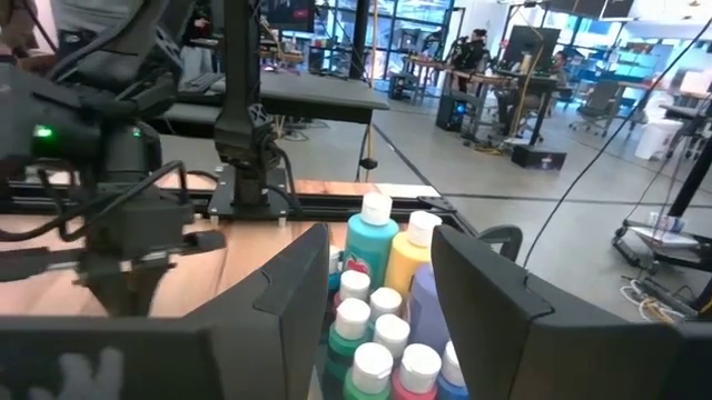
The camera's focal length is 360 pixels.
1. Estimate depth: the spot at (x=624, y=187). Answer in meters. Number only.
3.83
2. Quick one: depth of the bottle caps near (x=378, y=332)? Answer in meters. Number only.
0.28
3. depth from camera for the spot at (x=358, y=271)
Answer in meters. Number only.
0.34
